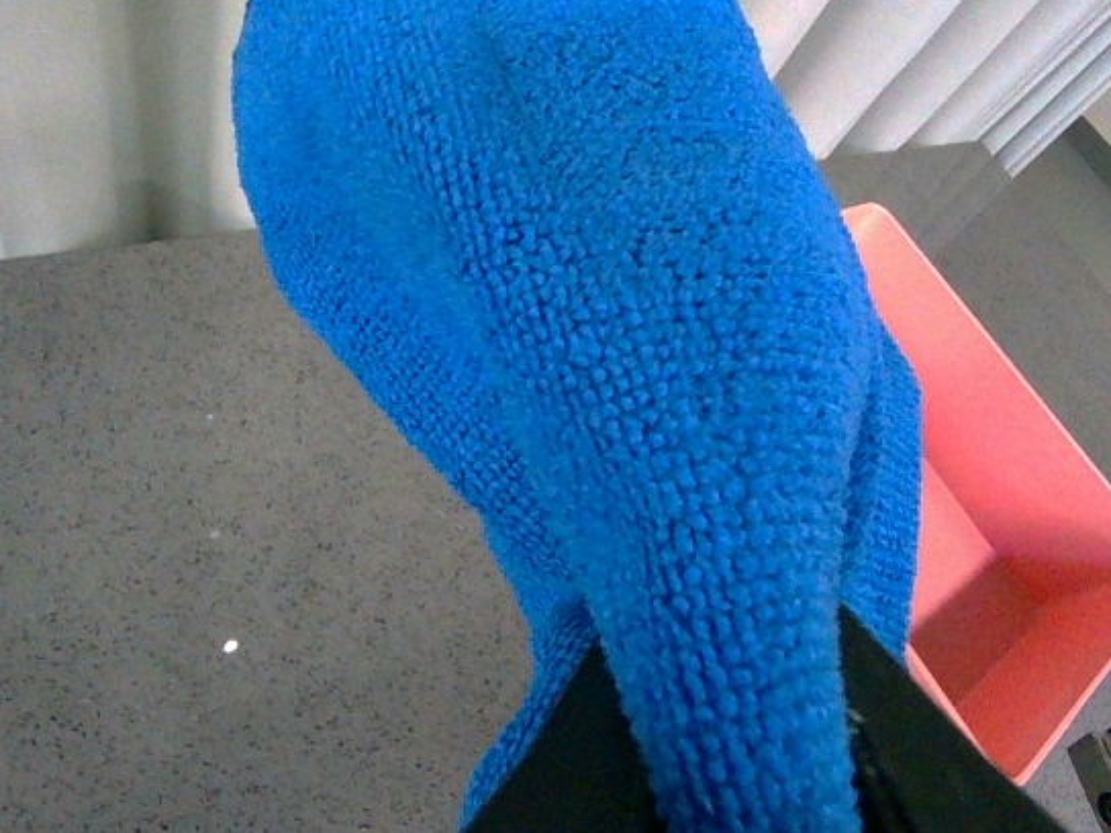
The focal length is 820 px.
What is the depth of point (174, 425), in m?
0.410
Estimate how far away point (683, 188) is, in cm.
9.1
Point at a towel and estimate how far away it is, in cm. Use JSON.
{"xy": [544, 207], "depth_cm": 9.1}
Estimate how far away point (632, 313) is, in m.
0.080
